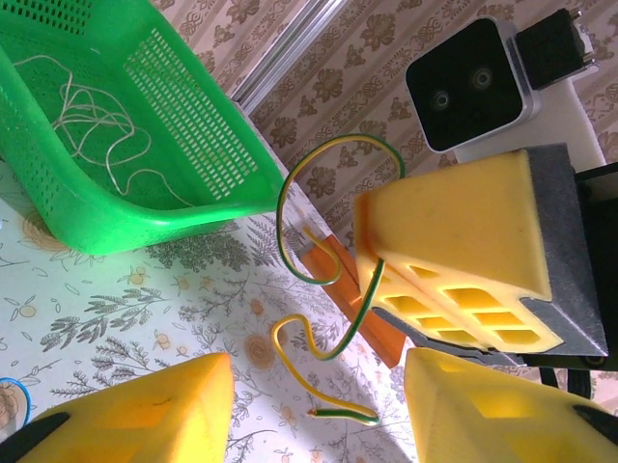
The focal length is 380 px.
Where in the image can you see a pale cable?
(98, 126)

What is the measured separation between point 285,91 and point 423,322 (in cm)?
77.2

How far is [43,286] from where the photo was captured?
0.899ft

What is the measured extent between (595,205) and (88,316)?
0.32 meters

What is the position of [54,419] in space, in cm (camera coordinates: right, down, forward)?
(-4.4, 3.2, 6.4)

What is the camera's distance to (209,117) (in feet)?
1.56

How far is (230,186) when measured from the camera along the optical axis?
46.9cm

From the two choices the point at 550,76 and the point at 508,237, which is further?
the point at 550,76

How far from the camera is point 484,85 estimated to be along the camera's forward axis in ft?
0.47

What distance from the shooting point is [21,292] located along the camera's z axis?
0.26 metres

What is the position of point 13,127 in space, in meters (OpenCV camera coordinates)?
(-0.222, -0.077, 0.276)

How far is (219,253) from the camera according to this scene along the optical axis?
44.2 cm

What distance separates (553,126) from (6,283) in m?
0.34

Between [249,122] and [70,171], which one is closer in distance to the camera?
[70,171]

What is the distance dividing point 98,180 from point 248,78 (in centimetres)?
52.2

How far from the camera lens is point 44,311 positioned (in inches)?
10.40

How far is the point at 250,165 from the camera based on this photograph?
46.1cm

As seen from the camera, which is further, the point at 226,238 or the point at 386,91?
the point at 386,91
